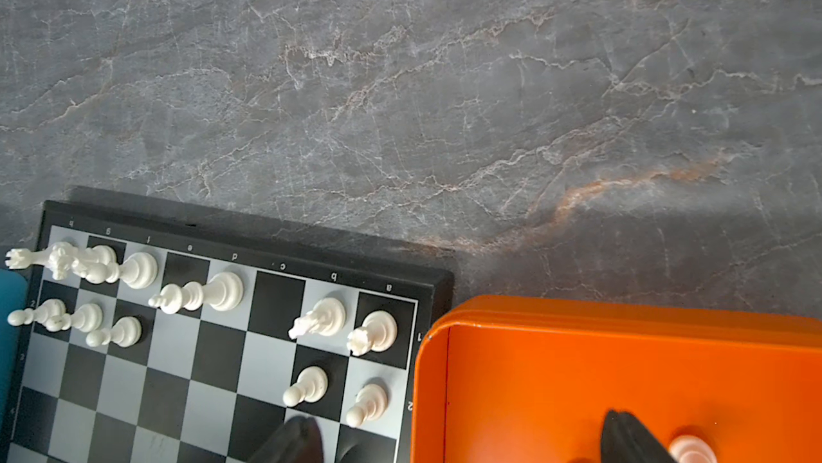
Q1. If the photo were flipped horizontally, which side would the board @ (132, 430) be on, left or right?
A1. right

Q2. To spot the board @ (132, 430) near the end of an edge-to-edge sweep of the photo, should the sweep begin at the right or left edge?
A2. right

